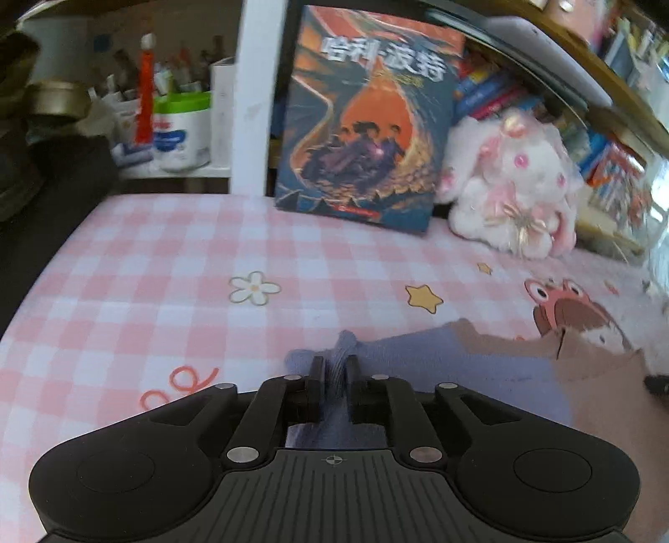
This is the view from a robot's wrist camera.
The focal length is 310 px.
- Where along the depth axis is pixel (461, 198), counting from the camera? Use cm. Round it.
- 32 cm
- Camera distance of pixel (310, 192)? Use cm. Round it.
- 31 cm
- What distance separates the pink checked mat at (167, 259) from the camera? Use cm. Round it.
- 23 cm
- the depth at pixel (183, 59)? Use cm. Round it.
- 36 cm
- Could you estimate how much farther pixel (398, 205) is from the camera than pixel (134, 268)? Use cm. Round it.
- 9 cm
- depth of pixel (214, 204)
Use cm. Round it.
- 31 cm
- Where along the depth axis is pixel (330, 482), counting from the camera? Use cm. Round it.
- 5 cm
